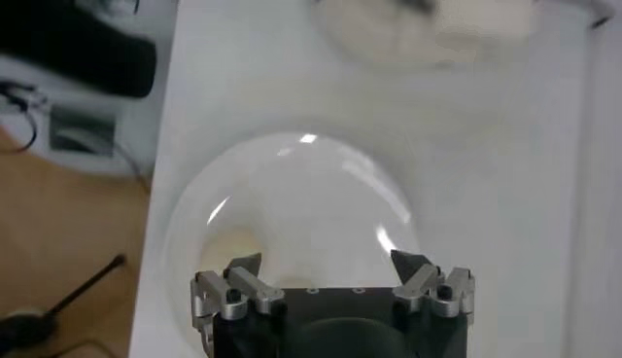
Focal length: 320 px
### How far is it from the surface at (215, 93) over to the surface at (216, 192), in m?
0.126 meters

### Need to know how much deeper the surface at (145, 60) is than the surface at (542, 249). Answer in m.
0.399 meters

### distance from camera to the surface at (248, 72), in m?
0.414 meters

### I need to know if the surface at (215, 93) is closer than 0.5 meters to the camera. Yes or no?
Yes

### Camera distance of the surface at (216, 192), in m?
0.390 meters

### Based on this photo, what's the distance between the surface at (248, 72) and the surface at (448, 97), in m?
0.275 meters

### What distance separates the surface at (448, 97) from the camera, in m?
0.445 meters

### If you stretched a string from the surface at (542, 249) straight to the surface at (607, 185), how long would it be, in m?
0.141 meters

